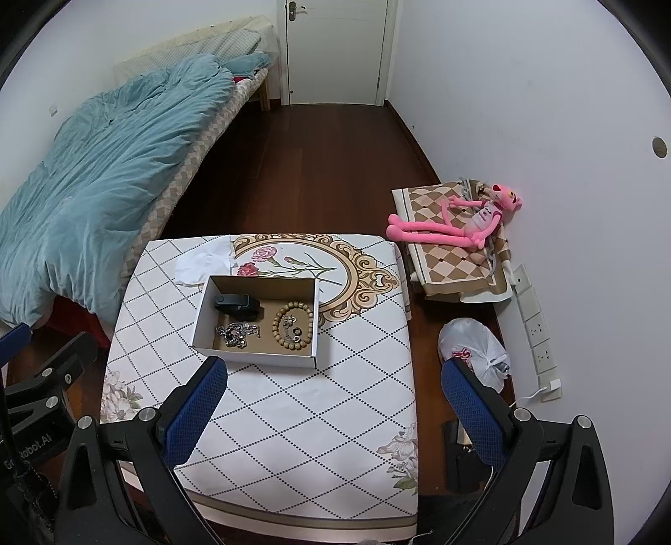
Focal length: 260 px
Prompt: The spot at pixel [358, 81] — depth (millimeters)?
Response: 1749 mm

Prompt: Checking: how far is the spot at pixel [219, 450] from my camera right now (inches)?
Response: 12.0 in

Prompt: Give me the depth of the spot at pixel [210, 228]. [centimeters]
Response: 111.5 cm

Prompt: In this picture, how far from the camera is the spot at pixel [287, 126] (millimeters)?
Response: 1670 mm

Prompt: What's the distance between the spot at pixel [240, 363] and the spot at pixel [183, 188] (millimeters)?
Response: 617 mm

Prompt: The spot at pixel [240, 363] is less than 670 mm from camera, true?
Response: yes

